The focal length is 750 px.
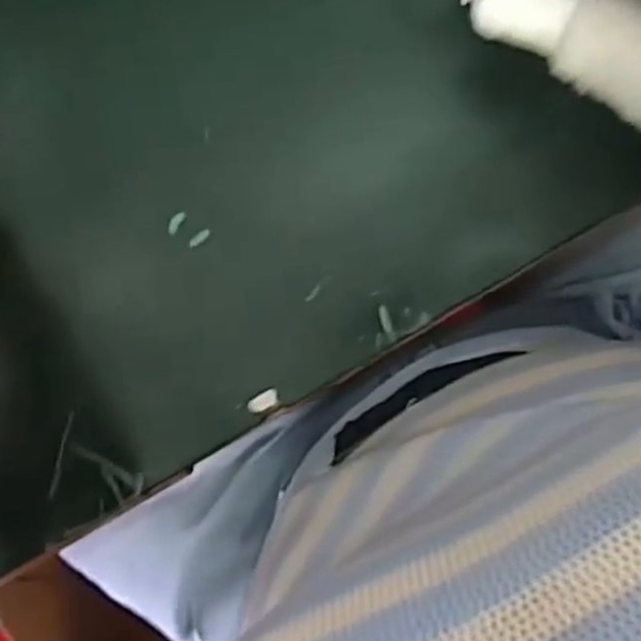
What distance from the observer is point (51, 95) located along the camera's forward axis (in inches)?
11.77

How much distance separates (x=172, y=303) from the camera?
0.305m

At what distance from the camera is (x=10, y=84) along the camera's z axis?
0.982 ft

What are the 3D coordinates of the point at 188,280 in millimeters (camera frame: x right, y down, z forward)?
(-54, -18, 305)

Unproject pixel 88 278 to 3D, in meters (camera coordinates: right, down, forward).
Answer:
(-0.095, -0.019, 0.308)

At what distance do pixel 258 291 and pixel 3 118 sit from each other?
0.126 m

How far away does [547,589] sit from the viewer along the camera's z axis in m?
0.184

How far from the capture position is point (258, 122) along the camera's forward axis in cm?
29.9

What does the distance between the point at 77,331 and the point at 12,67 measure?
0.110 metres

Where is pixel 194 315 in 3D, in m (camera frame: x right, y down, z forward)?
(-0.051, -0.003, 0.306)

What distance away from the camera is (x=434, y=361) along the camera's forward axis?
381mm

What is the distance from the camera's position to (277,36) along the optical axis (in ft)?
0.970

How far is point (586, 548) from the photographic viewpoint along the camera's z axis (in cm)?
18.5

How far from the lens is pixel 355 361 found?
0.988 feet

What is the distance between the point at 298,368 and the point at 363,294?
40 millimetres
